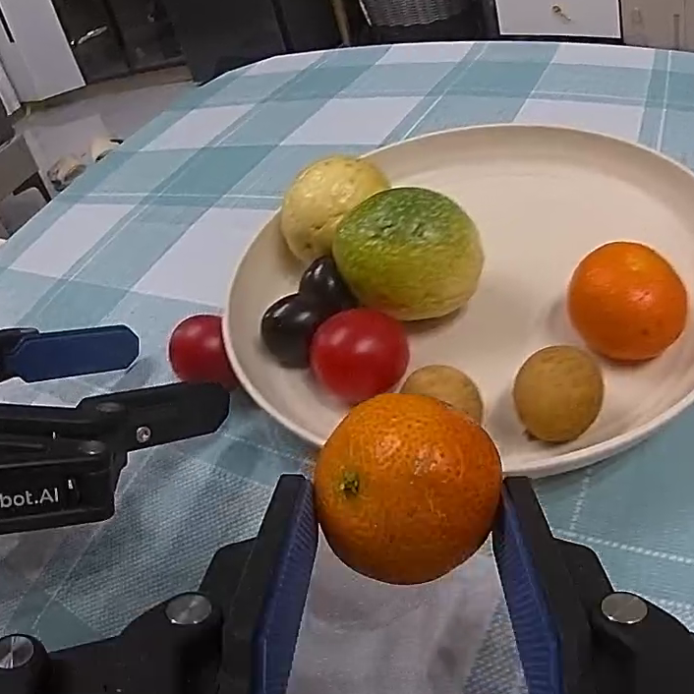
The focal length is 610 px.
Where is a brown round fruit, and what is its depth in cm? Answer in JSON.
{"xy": [557, 390], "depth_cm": 16.2}
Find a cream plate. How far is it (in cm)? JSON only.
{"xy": [547, 195], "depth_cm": 26.5}
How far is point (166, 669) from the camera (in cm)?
6.4
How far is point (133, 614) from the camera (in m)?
0.165
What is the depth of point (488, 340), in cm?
21.5
